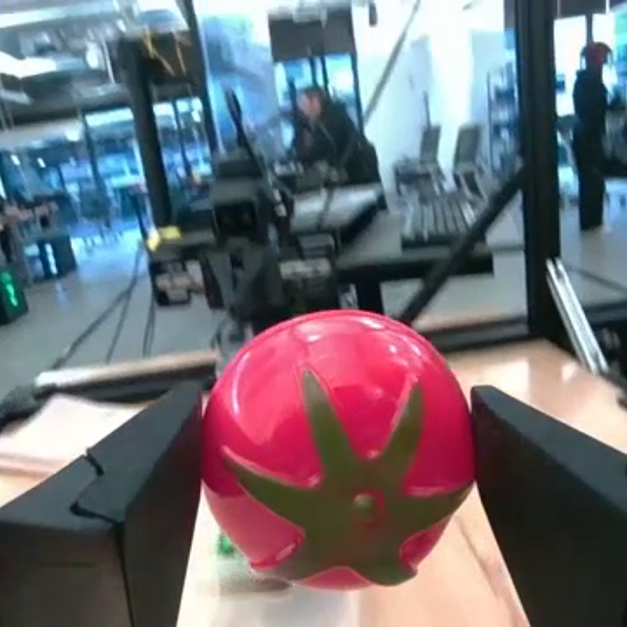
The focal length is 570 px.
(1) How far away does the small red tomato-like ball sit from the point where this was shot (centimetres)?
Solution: 9.4 centimetres.
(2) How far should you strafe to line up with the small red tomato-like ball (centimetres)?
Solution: 0.3 centimetres to the left.
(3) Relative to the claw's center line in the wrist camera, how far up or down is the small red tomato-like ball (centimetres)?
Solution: 0.8 centimetres up.
